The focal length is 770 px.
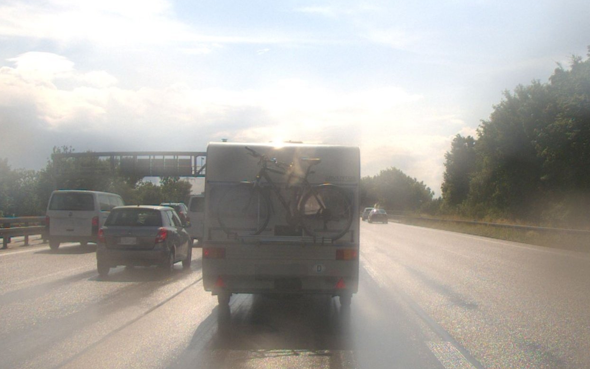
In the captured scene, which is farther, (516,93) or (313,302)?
(516,93)

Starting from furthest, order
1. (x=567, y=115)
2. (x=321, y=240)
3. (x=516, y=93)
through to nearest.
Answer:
(x=516, y=93) > (x=567, y=115) > (x=321, y=240)

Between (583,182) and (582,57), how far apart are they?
710 cm

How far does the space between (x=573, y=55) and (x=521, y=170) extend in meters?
13.1

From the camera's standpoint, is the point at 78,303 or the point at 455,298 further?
the point at 455,298

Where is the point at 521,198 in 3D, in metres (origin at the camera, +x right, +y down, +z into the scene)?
(15.41, 0.92, 51.56)

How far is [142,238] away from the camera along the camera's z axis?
53.5ft

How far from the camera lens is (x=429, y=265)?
2030 centimetres

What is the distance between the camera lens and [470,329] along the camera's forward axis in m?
9.56

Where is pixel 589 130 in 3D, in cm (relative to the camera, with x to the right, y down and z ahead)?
(1419, -248, 3638)

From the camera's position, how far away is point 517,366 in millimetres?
7290

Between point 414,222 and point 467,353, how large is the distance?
233 ft

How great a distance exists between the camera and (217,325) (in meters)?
10.1

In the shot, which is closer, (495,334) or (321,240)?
(495,334)

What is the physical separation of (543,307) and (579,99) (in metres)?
25.2

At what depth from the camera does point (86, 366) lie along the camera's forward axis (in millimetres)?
7605

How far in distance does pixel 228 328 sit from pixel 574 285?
27.2 ft

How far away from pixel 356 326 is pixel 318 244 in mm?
1162

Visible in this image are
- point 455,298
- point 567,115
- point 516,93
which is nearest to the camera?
point 455,298

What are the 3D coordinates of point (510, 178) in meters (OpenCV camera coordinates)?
(15.96, -0.45, 56.14)

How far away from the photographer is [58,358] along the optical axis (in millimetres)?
7738

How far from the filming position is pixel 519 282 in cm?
1601

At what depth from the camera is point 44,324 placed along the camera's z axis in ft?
33.4
